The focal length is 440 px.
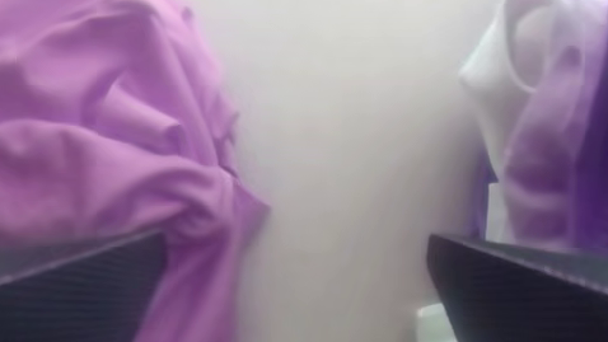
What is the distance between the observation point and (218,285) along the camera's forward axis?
0.512ft

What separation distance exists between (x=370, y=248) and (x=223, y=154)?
77 millimetres

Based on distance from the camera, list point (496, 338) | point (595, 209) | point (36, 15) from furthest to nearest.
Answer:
point (36, 15), point (595, 209), point (496, 338)

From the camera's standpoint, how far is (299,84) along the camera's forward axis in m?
0.197

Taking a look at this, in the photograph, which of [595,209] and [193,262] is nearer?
[595,209]

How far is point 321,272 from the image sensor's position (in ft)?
0.613

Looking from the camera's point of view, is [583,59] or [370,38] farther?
[370,38]

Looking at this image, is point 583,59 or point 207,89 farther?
point 207,89

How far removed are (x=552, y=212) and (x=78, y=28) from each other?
19.0 centimetres

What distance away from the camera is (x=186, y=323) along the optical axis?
0.501 feet

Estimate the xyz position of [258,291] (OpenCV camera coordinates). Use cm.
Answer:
(-1.9, 5.2, 18.2)

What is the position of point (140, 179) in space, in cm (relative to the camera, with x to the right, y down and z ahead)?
(-5.3, 0.4, 13.6)

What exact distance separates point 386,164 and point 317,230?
0.142 feet

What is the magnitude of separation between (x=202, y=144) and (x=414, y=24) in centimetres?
12.7

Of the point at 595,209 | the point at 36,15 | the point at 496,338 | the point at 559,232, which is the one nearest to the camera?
the point at 496,338

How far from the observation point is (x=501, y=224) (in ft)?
0.549

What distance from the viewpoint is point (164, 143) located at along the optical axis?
141mm

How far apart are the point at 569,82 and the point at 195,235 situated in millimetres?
137

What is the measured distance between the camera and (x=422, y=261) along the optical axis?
193 mm

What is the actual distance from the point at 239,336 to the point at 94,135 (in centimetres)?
10.3

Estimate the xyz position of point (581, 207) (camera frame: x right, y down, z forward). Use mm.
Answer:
(80, 12, 107)

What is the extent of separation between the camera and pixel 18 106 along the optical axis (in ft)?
0.477

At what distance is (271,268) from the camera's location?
7.26 inches
